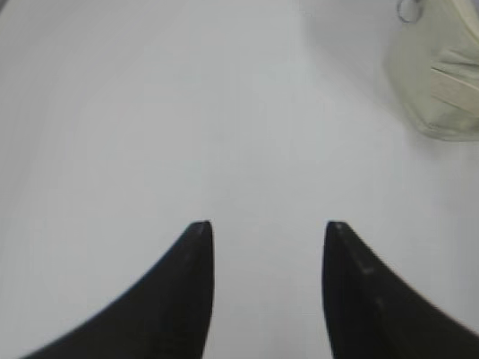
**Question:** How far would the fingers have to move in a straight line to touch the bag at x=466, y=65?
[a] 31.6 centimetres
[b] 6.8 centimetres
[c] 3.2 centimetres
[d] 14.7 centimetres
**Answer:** a

